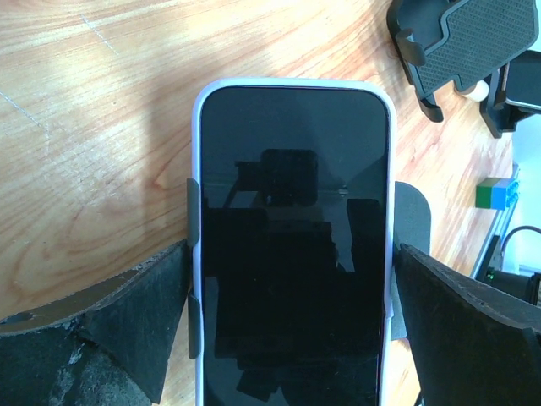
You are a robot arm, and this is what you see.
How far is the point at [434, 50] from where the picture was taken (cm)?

24.0 cm

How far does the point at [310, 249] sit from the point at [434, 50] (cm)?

18.8 cm

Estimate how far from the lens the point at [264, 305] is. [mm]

133 mm

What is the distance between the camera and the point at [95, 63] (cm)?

12.6 cm

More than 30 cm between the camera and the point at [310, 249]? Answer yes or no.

No

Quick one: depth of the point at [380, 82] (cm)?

26.6 cm

